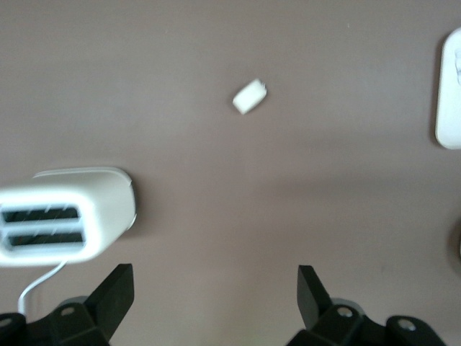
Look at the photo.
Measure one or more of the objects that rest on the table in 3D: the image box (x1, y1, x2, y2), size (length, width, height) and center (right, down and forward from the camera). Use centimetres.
small white block: [233, 79, 267, 115], [6.7, 3.9, 3.5], [3.8, -14.6, 53.6] cm

